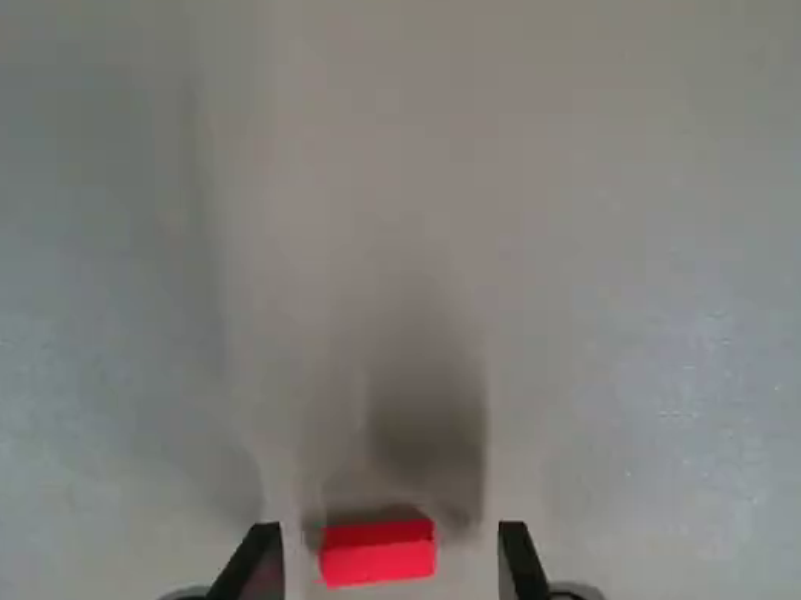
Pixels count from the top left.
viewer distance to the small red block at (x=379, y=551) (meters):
0.16
